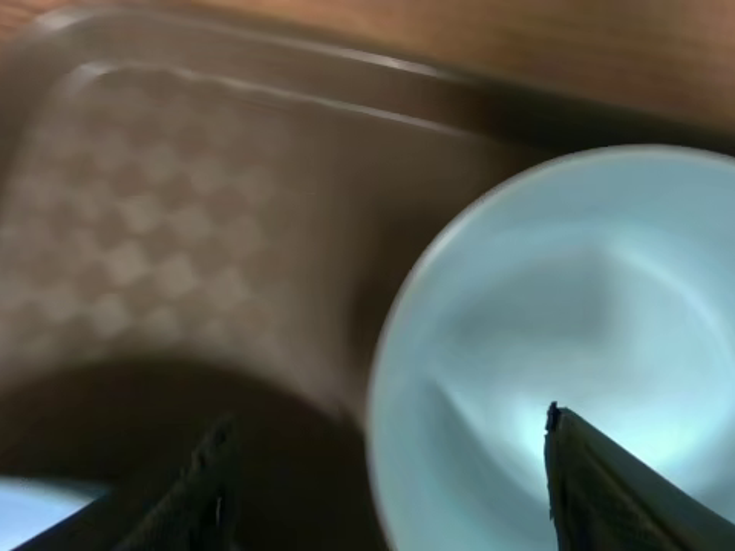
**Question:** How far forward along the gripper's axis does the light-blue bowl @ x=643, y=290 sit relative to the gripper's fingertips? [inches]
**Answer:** 2.6 inches

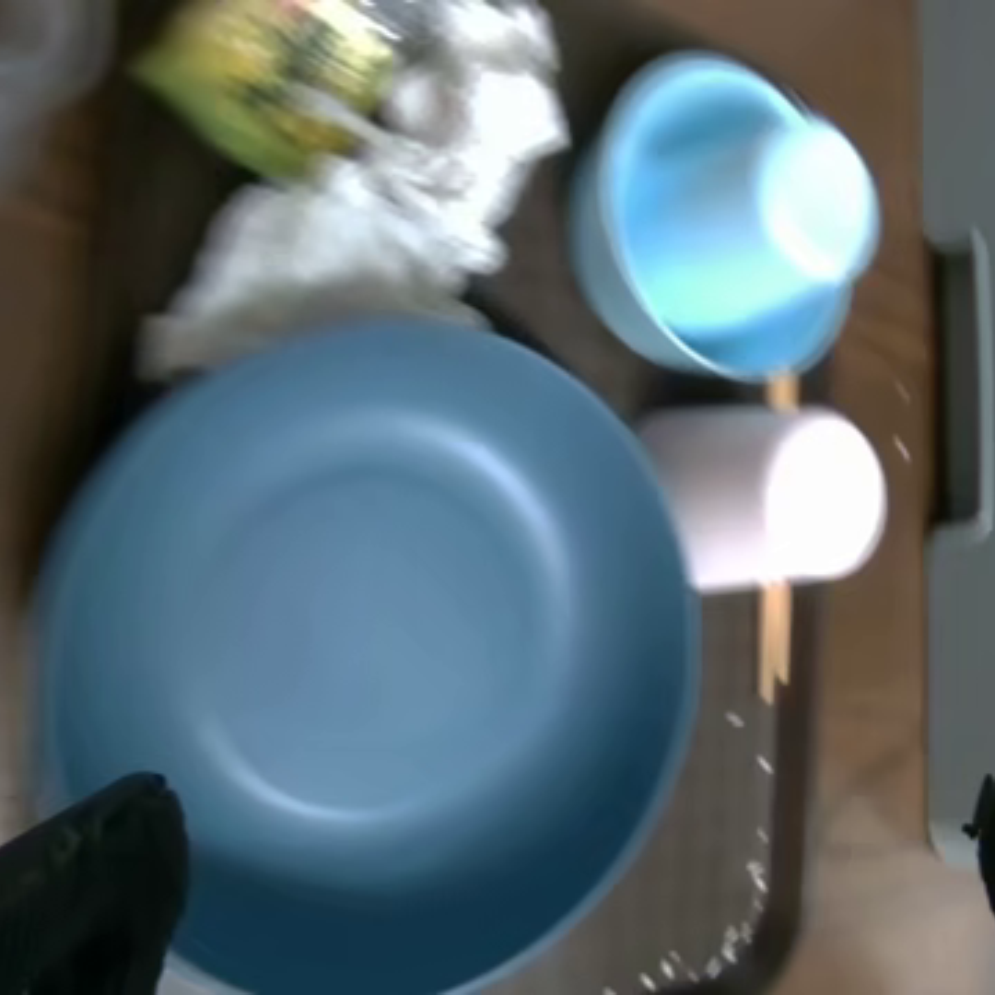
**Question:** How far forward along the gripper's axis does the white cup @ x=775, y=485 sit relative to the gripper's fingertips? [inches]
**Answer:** 7.9 inches

